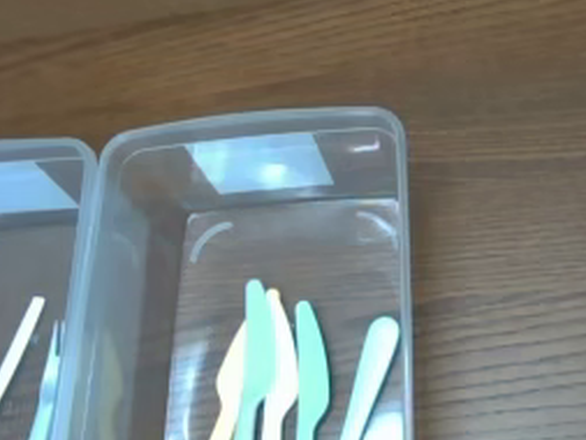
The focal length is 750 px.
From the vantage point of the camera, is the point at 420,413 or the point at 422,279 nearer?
the point at 420,413

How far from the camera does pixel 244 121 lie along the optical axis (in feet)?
1.490

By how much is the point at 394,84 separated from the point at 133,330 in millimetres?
254

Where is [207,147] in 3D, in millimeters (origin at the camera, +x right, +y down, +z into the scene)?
(-51, -44, 474)

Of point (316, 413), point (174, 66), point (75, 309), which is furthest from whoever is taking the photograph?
point (174, 66)

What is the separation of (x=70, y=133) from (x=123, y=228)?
0.538 ft

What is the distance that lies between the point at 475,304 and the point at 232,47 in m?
0.287

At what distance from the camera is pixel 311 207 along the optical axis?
1.725 ft

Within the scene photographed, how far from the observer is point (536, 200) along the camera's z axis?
1.598ft

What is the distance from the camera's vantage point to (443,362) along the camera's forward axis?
460mm

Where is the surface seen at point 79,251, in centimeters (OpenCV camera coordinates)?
(-12.0, 1.8, 44.7)

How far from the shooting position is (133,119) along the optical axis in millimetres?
606

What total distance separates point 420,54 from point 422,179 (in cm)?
10.5

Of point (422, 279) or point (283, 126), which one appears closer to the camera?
point (283, 126)

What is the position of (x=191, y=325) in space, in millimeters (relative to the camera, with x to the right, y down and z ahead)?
(-67, 72, 518)

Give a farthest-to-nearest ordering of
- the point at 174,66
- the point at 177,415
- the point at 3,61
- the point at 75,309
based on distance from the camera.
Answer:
1. the point at 3,61
2. the point at 174,66
3. the point at 177,415
4. the point at 75,309

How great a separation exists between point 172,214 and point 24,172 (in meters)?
0.098

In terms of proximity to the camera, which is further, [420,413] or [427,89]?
[427,89]

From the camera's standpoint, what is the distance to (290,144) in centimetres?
46.5

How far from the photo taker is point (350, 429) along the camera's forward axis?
0.452 m

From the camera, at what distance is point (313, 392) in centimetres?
46.5

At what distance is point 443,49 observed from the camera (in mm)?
555

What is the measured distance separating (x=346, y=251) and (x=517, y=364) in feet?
0.445
